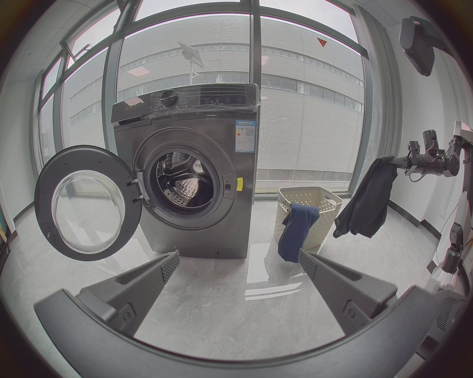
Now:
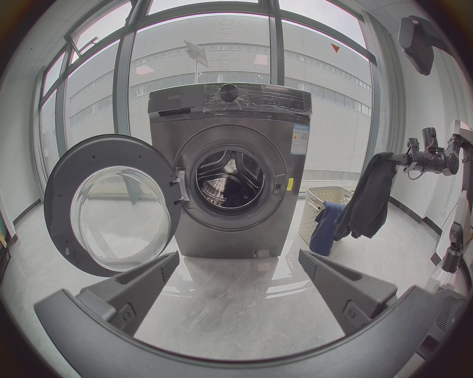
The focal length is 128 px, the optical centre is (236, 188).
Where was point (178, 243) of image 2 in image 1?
[147, 239]
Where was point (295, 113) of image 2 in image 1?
[235, 108]
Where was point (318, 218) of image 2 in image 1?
[285, 221]
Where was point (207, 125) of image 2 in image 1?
[154, 130]
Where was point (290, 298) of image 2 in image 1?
[248, 303]
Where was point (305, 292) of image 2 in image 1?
[266, 299]
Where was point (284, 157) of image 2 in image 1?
[229, 155]
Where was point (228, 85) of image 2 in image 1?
[169, 90]
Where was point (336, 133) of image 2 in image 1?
[323, 131]
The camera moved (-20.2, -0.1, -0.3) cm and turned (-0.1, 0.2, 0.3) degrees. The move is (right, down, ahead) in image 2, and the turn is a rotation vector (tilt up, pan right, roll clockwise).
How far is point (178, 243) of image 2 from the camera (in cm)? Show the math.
Match in image 1: (147, 239)
Lens distortion: too large to triangulate
Estimated depth ≈ 62.5 cm
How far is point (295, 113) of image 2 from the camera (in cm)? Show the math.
Match in image 1: (235, 108)
Lens distortion: too large to triangulate
Estimated depth ≈ 37.3 cm
